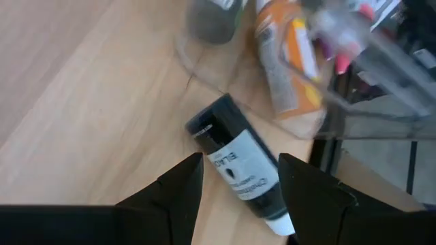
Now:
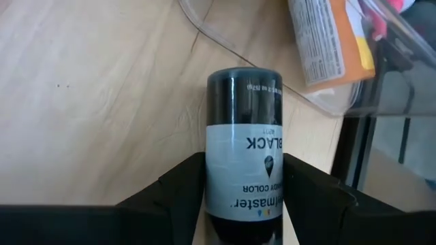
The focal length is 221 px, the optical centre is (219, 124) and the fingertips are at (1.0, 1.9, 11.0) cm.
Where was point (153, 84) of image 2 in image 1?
[159, 109]
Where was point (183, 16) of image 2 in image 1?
[181, 65]
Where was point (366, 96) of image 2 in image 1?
[325, 123]
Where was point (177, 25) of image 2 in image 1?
[177, 71]
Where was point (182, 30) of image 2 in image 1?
[180, 74]
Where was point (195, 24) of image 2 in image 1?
[189, 70]
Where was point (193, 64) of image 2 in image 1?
[187, 96]
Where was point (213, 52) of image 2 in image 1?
[202, 89]
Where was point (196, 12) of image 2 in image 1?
[191, 62]
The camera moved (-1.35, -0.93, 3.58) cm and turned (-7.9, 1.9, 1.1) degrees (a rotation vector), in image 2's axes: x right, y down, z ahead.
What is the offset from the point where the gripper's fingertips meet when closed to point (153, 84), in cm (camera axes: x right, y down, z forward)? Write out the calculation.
Same point in image 1: (159, 109)
Lens distortion: small
Corrected for the turn = (159, 109) rotated by (7.9, -1.9, -1.1) degrees = (149, 79)
Shift in y = 79 - 84 = -5 px, too small to triangulate
Depth by eye: about 9.2 cm
Right of the camera = (x - centre x) * depth / focal length = (153 - 219) * 9.2 / 221 = -2.7 cm
Down from the camera = (y - centre y) * depth / focal length = (84 - 124) * 9.2 / 221 = -1.7 cm
Offset = (right, down, depth) - fingertips = (-2.7, -1.7, 9.2) - (1.0, 1.9, 11.0) = (-3.7, -3.6, -1.8) cm
Would the fingertips close on that exact spot? no
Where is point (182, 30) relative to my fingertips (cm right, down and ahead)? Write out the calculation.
Same point in image 1: (180, 74)
Lens distortion: small
Corrected for the turn = (180, 74) rotated by (7.9, -1.9, -1.1) degrees = (169, 41)
Shift in x = 169 - 182 = -13 px
Pixels from centre = 169 - 219 = -50 px
Depth = (focal length * move right - pixels from centre * move ahead) / shift = (221 * (-1.35) - (-50) * 3.58) / (-13) = (-298.35 - (-179)) / (-13) = -119.35 / (-13) = 9.2 cm
Right of the camera = (x - centre x) * depth / focal length = (182 - 219) * 9.2 / 221 = -1.5 cm
Down from the camera = (y - centre y) * depth / focal length = (30 - 124) * 9.2 / 221 = -3.9 cm
Offset = (right, down, depth) - fingertips = (-1.5, -3.9, 9.2) - (1.0, 1.9, 11.0) = (-2.5, -5.8, -1.8) cm
Would the fingertips close on that exact spot? no
